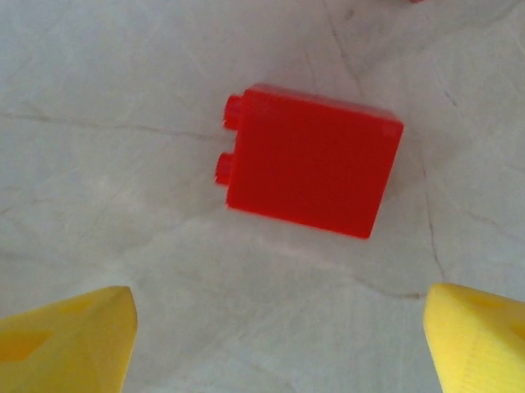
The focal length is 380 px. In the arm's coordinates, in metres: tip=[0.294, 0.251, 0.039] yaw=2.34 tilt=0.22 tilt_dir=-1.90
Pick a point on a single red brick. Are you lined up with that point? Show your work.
Single red brick: pixel (311, 160)
Where the gripper would land: (286, 251)
Offset right in the picture ≈ 0.007 m
Offset up in the picture ≈ 0.035 m
Picture right, in the arm's axes = (cos(yaw), sin(yaw)) = (cos(2.34), sin(2.34)) = (-0.696, 0.718)
Picture up, in the arm's axes = (-sin(yaw), cos(yaw)) = (-0.718, -0.696)
Move = offset right * picture right + offset up * picture up = 0.007 * (-0.696, 0.718) + 0.035 * (-0.718, -0.696) = (-0.030, -0.019) m
Target = tip + move = (0.294, 0.251) + (-0.030, -0.019) = (0.264, 0.232) m
Length of the move = sqrt((-0.030)^2 + (-0.019)^2) = 0.036 m
Lined up (within 0.02 m)? 0.036 >= 0.02, so no
